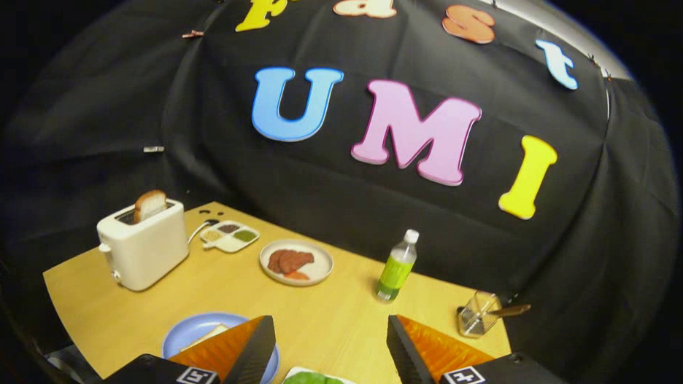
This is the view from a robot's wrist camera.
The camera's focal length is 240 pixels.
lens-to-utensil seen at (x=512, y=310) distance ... 38 cm
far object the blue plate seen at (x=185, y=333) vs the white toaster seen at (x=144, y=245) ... the white toaster
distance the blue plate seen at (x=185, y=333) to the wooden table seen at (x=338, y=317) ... 32 cm
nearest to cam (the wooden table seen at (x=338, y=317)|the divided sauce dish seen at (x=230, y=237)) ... the wooden table
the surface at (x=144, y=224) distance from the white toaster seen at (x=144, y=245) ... 5 cm
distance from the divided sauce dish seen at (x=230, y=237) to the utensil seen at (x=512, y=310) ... 80 cm
